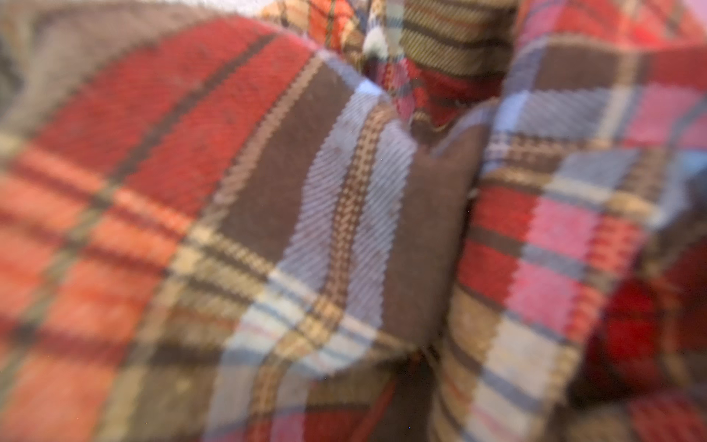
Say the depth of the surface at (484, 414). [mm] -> 43 millimetres
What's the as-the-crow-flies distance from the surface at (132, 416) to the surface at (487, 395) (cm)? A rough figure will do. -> 5 centimetres
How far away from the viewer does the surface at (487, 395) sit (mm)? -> 43 millimetres
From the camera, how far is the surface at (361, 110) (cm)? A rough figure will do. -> 5 centimetres
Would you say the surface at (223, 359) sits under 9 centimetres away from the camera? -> Yep
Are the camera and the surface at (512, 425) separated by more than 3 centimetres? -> Yep
